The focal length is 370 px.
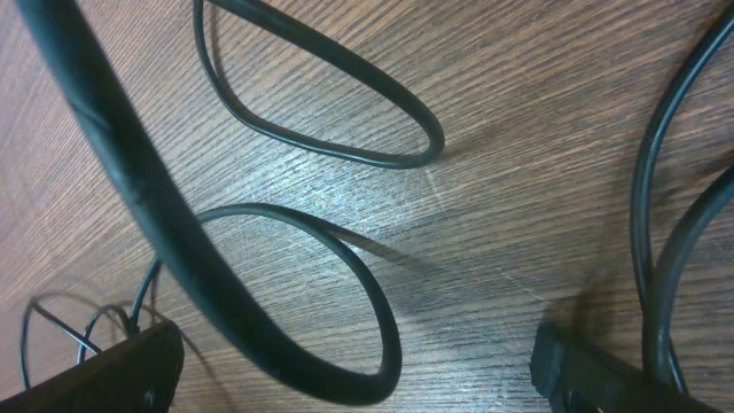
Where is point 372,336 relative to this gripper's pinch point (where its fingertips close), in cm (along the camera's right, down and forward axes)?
(0.3, 0.9, 3.1)

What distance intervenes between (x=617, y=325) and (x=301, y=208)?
9.9 cm

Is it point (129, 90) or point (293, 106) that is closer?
point (293, 106)

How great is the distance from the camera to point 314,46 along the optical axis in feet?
0.395

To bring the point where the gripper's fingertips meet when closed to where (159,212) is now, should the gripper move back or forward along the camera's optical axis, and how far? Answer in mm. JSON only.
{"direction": "back", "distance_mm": 54}

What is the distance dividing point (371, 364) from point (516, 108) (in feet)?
0.307

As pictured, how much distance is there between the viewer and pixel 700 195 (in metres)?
0.077

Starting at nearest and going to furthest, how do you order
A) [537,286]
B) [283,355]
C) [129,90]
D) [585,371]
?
[283,355], [585,371], [537,286], [129,90]

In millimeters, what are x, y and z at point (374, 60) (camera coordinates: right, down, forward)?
(3, -43, 111)

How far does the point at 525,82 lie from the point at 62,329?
33.6 centimetres

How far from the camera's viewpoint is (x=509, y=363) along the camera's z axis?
10.3 cm

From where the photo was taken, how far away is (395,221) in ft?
0.377

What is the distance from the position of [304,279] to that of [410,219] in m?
0.050

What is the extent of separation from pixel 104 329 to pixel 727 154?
297 mm

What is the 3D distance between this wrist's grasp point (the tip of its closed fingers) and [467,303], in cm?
3.3

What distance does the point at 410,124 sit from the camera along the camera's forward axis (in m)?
0.108

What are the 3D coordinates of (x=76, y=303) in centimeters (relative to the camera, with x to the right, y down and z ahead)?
(-19.4, 6.6, 24.9)

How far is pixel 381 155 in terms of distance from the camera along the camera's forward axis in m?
0.114

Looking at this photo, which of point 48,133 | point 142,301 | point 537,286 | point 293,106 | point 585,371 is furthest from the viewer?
point 48,133

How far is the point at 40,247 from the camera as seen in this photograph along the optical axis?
267 mm

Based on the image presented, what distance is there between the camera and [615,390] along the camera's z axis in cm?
6.7

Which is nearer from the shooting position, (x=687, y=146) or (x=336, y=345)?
(x=687, y=146)

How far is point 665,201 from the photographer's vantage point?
8.0cm

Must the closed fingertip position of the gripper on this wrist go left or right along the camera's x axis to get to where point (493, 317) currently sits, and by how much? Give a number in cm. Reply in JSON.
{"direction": "right", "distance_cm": 3.6}

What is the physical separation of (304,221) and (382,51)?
6.3cm

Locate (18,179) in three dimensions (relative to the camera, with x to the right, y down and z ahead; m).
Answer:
(-0.252, -0.019, 0.270)

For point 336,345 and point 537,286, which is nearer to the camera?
point 537,286
